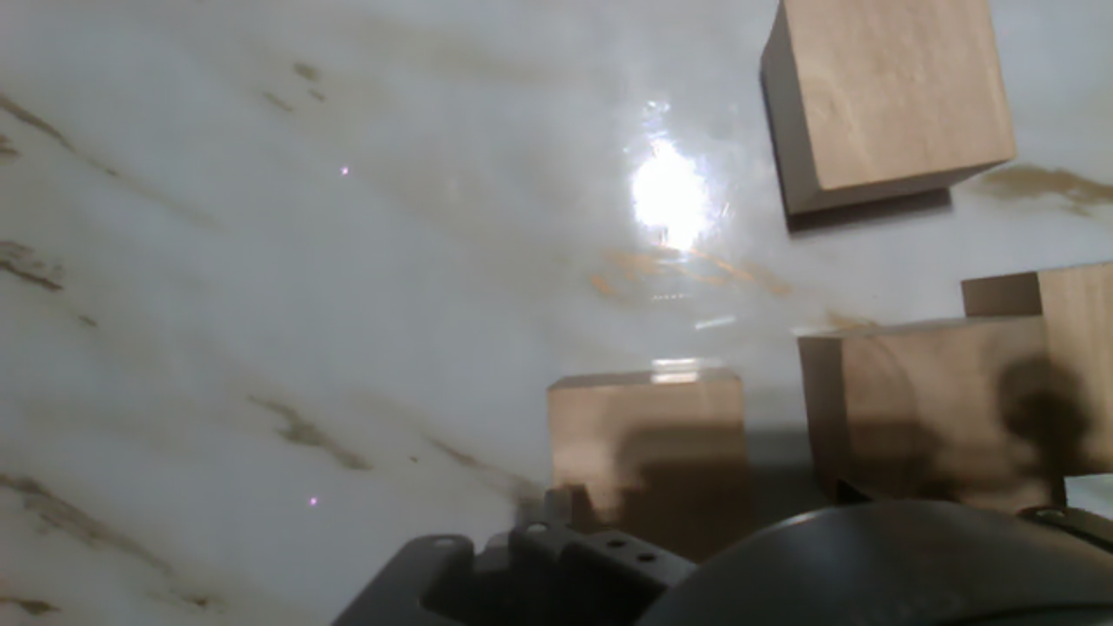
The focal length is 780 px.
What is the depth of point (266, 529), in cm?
31.6
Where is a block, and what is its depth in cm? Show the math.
Location: (891, 120)
Edge pixels: (769, 110), (999, 71)
Span in the image = sqrt((999 - 769)^2 + (110 - 71)^2) = 233 px
Physical span: about 7.1 cm
Depth = focal length * physical span / span in the image = 780 * 7.1 / 233 = 23.8 cm
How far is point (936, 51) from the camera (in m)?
0.230
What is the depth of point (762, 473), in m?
0.293
